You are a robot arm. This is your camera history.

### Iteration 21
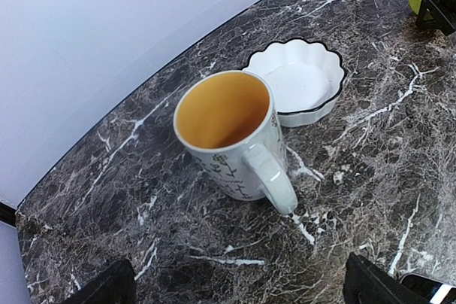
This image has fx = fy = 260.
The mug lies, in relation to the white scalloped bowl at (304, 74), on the left side of it in the image.
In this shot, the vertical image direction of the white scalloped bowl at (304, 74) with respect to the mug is up.

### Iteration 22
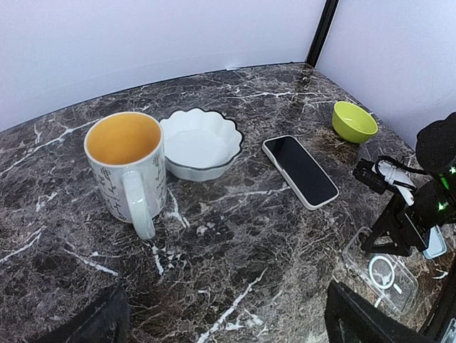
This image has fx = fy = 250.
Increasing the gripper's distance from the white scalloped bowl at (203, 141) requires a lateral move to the right.
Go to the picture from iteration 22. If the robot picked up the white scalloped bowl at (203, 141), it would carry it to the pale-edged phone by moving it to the right in the frame.
